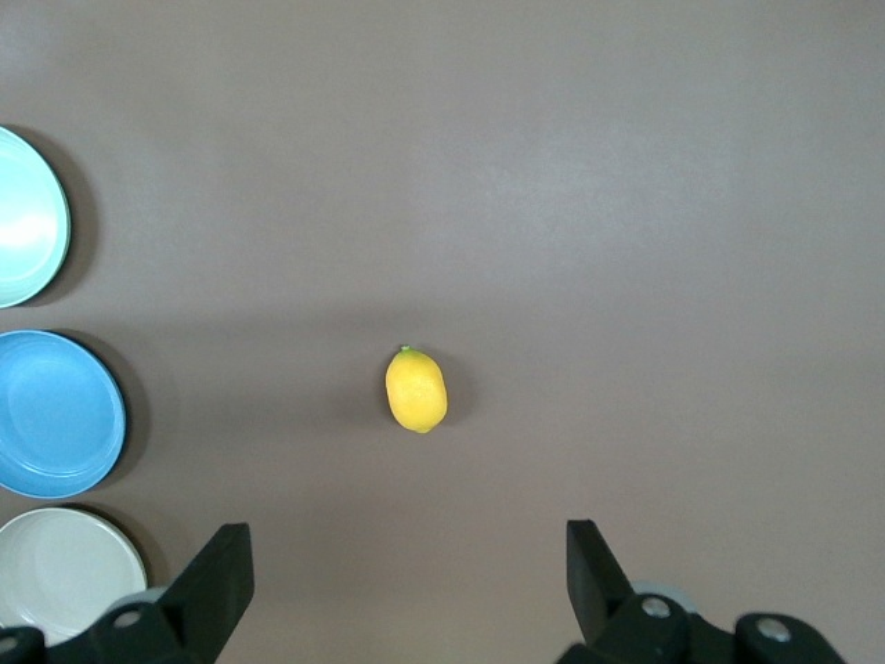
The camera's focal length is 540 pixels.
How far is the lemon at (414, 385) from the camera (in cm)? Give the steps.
Real span ≈ 9.1 cm
Opposite edges: (405, 346), (426, 431)
Span in pixels = √((426 - 405)² + (431 - 346)²) = 88 px
Depth = focal length · real span / span in pixels = 540 · 9.1 / 88 = 55.8 cm
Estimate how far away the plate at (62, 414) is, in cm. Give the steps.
Real span ≈ 18.6 cm
Opposite edges: (62, 336), (62, 497)
Span in pixels = 497 - 336 = 161 px
Depth = focal length · real span / span in pixels = 540 · 18.6 / 161 = 62.4 cm
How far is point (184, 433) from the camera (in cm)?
62.4
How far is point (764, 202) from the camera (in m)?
0.55
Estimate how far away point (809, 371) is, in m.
0.57
